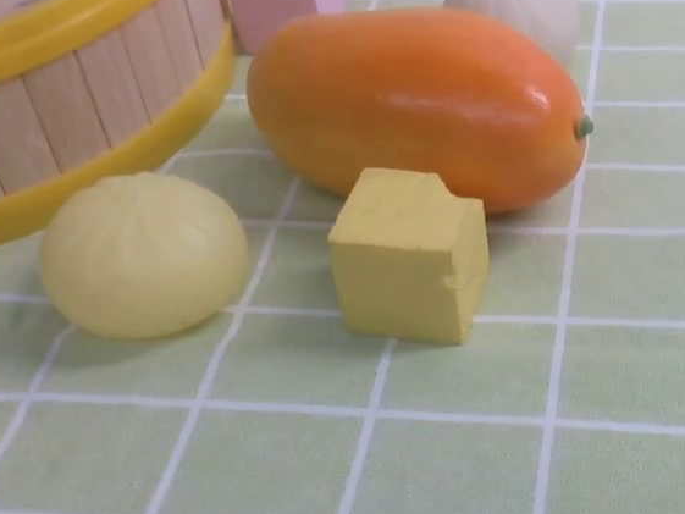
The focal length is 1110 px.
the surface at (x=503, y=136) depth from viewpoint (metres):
0.316
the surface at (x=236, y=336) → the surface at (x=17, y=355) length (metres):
0.065
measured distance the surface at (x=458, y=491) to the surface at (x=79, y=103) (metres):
0.185
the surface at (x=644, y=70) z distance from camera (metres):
0.394
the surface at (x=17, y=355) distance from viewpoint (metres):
0.343
